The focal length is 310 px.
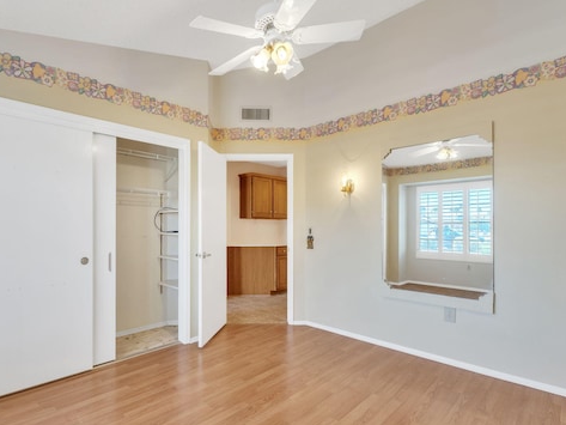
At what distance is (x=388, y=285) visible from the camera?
130 inches

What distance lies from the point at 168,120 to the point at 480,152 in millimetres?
2960

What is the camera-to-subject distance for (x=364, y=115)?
141 inches

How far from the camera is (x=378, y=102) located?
3.49 meters

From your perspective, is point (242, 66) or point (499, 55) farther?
point (242, 66)

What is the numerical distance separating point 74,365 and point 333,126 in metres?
3.60

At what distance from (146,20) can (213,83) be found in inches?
53.3

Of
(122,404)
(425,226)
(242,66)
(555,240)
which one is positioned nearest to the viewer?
(122,404)

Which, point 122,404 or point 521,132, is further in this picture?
point 521,132

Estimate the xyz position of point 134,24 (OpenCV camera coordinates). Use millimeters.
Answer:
(-1230, -1539, 2507)

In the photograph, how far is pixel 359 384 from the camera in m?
2.48

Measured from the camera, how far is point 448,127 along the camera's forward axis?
120 inches

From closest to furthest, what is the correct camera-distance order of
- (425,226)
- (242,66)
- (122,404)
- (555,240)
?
1. (122,404)
2. (555,240)
3. (425,226)
4. (242,66)

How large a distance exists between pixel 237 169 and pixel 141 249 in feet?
8.62

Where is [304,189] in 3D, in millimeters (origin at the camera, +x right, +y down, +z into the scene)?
(259, -287, 4086)

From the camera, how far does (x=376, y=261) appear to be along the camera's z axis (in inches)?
134

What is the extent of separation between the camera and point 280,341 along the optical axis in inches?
132

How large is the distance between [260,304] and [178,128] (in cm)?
302

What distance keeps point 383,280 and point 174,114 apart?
2830 mm

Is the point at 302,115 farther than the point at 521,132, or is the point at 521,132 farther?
the point at 302,115

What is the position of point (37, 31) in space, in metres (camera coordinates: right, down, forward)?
(-1.90, -1.39, 2.28)

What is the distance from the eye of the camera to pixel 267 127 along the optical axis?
13.1ft

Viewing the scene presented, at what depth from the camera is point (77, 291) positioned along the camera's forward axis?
2448mm
